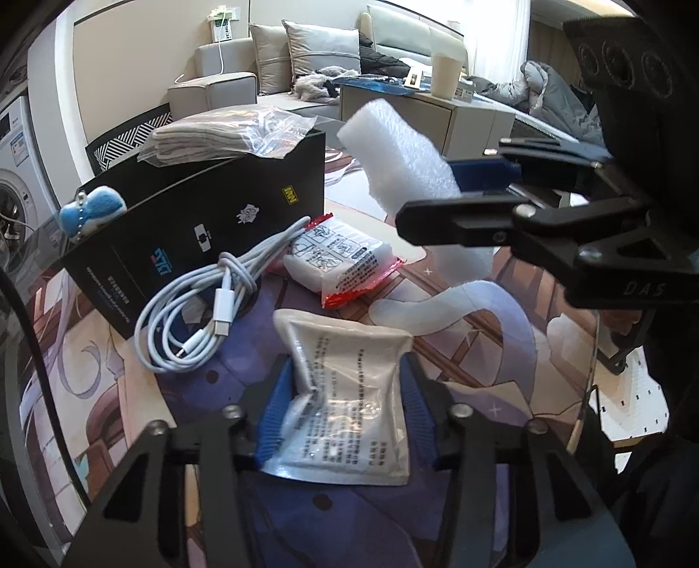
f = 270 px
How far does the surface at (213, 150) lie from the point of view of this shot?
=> 13.2 cm
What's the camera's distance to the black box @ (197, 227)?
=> 13.2 cm
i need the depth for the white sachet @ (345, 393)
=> 11.4 cm
